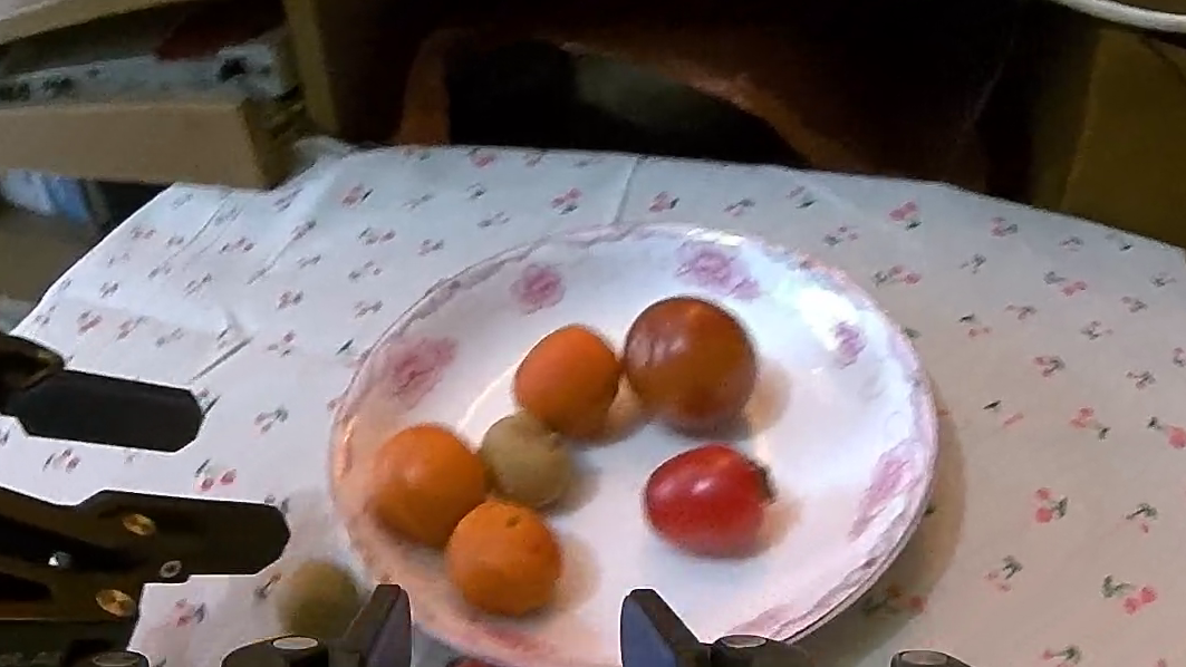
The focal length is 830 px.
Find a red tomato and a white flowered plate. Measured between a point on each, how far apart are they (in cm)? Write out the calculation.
Red tomato: pixel (710, 499), depth ≈ 21.8 cm
White flowered plate: pixel (839, 418), depth ≈ 25.1 cm
Difference across the image ≈ 5.5 cm
Depth difference = 25.1 - 21.8 = 3.3 cm
Total distance = sqrt(difference across the image^2 + depth difference^2) = sqrt(5.5^2 + 3.3^2) = 6.4 cm
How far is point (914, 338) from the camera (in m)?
0.287
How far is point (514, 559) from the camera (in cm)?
21.6
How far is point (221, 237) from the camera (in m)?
0.417
